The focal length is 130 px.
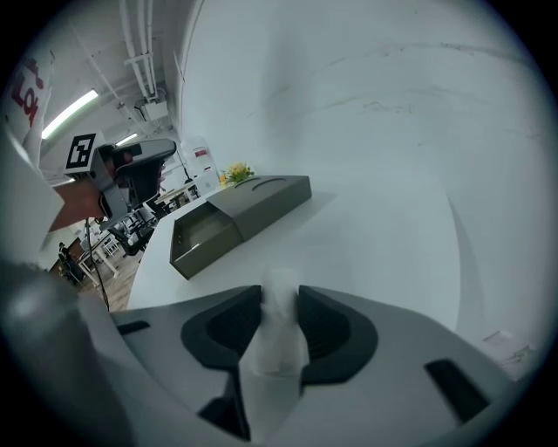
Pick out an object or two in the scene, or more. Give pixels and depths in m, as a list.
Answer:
- grey desk drawer (201,231): 0.312 m

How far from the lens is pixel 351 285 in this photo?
0.401ft

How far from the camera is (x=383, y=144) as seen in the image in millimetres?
229

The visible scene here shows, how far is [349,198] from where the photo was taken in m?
0.254

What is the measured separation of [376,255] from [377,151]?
0.839 ft

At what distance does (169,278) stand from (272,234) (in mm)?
220

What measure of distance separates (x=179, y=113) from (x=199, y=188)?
1809mm

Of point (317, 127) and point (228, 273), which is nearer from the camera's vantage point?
point (228, 273)

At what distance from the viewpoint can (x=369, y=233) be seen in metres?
0.170

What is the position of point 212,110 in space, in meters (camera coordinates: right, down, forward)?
(-0.501, -0.798, 0.724)

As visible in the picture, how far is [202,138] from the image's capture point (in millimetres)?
1154

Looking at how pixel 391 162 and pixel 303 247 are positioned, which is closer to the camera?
pixel 303 247

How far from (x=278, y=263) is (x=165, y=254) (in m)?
0.310

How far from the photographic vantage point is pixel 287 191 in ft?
0.829

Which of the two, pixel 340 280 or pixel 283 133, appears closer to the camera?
pixel 340 280

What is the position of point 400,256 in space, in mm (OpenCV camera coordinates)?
(144, 43, 125)

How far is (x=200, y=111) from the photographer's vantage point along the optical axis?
0.896 metres

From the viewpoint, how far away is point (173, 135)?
2.994 metres
